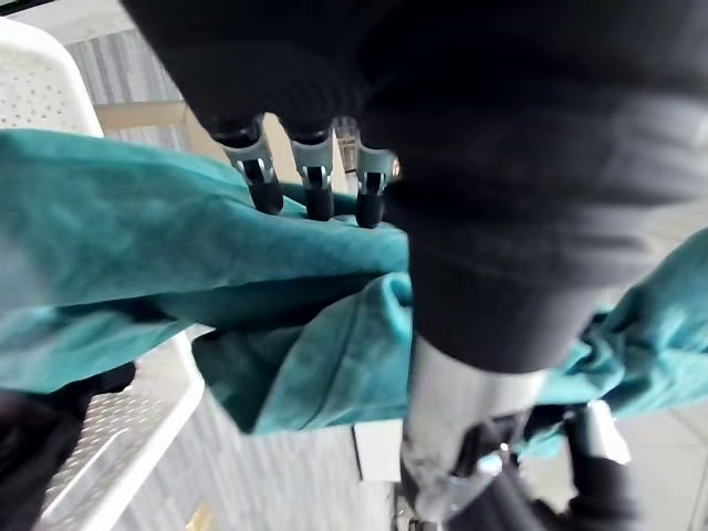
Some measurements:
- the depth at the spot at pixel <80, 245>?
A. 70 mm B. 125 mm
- B
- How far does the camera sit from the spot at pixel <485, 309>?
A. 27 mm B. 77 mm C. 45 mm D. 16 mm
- B
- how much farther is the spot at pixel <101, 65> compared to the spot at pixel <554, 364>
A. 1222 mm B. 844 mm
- B
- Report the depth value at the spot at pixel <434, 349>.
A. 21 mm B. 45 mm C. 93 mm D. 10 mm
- C
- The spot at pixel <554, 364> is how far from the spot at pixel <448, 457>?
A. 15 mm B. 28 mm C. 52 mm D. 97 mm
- C
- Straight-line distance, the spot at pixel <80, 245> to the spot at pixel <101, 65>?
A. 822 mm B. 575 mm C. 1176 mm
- C
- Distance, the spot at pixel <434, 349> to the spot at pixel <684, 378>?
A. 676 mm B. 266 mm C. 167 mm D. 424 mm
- C
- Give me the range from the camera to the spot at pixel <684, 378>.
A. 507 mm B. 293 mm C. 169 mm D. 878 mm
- C
